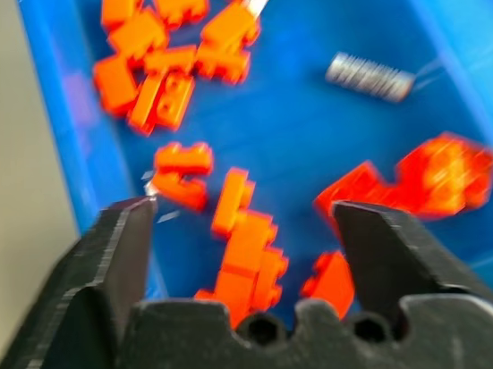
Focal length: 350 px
Query: Suppose the orange block near x=114, y=80 gets packed so it sits right over the silvery-grey battery near x=359, y=74. In the photo, does the orange block near x=114, y=80 move left or right?
Result: Right
Query: Which direction, left or right as seen by the camera, moves the silvery-grey battery near x=359, y=74 horizontally farther from the orange block near x=114, y=80?
Result: Right
